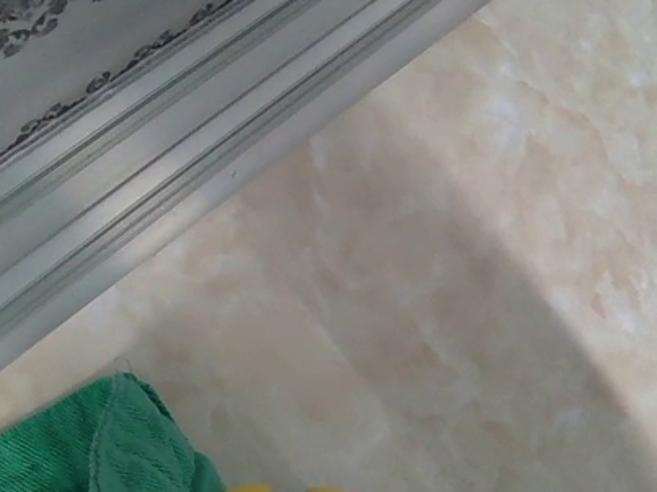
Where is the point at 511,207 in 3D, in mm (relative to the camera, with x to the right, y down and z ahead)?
(84, -17, 303)

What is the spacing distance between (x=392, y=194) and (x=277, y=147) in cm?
5.3

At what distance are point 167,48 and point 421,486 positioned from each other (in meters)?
0.227

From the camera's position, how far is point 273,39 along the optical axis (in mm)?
313

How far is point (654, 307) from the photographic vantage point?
32.6 cm

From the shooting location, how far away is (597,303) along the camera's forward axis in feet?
1.027

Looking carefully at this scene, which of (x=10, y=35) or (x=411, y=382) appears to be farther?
(x=411, y=382)

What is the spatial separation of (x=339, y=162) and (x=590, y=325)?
144mm

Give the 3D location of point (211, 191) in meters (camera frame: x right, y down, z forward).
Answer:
(-0.049, -0.022, 0.265)

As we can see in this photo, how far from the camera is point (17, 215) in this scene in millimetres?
259

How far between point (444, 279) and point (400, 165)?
0.175ft

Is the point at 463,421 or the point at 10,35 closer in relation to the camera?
the point at 10,35

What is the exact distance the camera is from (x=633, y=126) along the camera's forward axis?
1.113ft

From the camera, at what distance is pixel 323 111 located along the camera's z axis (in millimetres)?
283

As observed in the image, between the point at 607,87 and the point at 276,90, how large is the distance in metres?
0.171

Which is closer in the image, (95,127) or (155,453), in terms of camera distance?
(155,453)

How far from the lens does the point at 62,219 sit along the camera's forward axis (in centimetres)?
25.4

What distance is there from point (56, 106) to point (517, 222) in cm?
21.1

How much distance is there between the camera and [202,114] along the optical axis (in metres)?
0.284

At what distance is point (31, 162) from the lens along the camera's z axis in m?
0.270

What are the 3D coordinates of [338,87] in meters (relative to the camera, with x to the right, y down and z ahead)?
(0.004, -0.071, 0.293)
